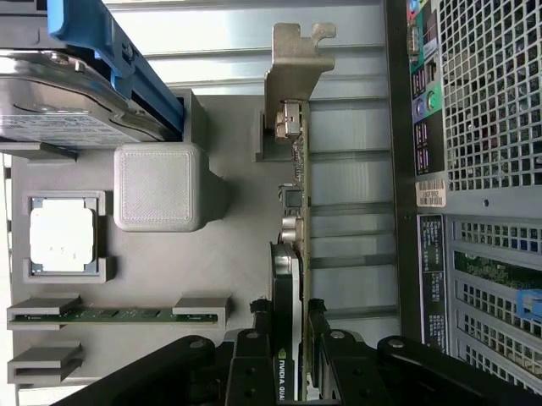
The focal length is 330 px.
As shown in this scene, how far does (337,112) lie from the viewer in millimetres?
251

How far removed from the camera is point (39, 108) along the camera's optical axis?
137mm

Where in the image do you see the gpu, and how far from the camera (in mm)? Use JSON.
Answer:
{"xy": [293, 254], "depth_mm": 146}

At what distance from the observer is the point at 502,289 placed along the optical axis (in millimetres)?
181

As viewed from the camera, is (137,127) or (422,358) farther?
(137,127)

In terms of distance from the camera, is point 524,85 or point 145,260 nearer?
point 524,85

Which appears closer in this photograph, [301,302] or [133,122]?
[301,302]

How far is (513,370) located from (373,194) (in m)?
0.133

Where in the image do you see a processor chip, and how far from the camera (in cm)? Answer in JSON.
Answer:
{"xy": [59, 241], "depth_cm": 22.8}

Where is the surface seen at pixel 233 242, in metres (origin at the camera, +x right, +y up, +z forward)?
(-0.027, -0.026, 0.247)

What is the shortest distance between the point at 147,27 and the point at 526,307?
28.8 centimetres

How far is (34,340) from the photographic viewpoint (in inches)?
9.68

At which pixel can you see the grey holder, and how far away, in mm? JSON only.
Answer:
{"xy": [201, 306], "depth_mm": 226}

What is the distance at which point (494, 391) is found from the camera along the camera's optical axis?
0.252 feet

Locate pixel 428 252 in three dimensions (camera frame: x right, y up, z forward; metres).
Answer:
(0.113, -0.032, 0.236)

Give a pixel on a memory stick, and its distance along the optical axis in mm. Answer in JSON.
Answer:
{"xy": [119, 315], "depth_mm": 228}

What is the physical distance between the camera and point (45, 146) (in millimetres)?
210

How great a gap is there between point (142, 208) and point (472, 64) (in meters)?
0.175

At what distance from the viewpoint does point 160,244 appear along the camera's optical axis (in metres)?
0.246

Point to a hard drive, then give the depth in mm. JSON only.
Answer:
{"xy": [76, 93], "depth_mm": 118}

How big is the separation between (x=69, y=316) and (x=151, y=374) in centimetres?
17.7

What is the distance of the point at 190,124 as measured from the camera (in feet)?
0.678
